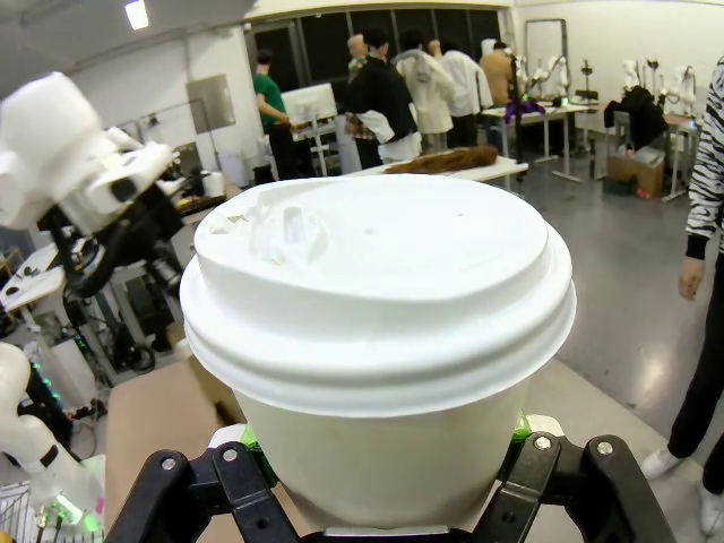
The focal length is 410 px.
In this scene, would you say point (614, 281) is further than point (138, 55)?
No

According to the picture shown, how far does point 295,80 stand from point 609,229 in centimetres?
485.7

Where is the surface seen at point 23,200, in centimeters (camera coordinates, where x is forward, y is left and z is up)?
(29.1, 32.3, 7.6)

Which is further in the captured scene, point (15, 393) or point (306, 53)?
point (306, 53)

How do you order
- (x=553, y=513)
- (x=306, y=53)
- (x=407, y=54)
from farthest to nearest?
(x=306, y=53)
(x=407, y=54)
(x=553, y=513)

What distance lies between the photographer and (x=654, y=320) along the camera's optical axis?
6.678ft

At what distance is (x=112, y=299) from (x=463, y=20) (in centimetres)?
694.7

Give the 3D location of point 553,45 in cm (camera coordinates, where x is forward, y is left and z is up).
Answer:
(507.6, -292.1, 358.4)

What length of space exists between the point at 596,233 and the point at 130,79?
19.055 feet

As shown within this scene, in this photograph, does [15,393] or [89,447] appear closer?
[15,393]

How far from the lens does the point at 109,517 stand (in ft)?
1.770

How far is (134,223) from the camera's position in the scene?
368 mm

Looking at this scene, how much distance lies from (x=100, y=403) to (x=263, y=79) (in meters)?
3.271

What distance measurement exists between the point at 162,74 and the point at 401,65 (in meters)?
3.660

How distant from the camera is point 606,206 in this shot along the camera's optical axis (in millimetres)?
3528

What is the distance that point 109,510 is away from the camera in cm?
55.2

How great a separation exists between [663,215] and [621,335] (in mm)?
2062

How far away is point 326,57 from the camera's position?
228.31 inches

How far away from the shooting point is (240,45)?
511.7cm

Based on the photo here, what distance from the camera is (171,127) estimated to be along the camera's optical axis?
507.2 centimetres

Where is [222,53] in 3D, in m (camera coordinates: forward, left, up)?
(5.028, 1.994, 3.245)

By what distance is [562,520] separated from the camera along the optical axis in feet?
1.515

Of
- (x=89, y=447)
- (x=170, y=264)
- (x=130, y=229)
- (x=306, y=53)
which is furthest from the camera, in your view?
(x=306, y=53)
